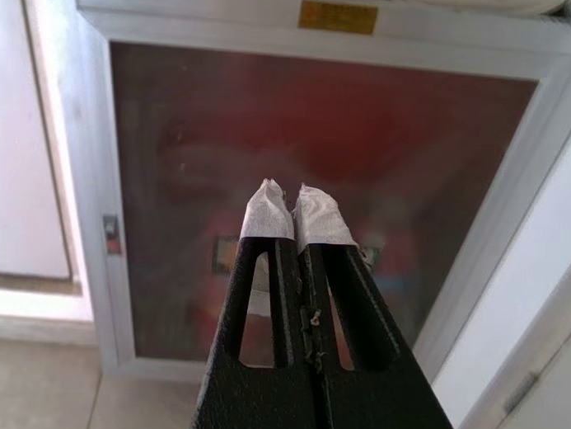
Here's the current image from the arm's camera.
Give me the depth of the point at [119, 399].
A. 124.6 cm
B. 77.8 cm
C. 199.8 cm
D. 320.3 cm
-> A.
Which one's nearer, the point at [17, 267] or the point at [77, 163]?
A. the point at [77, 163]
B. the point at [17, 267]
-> A.
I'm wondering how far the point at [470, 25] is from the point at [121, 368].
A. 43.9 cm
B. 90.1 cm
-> B.
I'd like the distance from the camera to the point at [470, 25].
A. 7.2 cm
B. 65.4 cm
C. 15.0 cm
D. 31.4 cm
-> B.
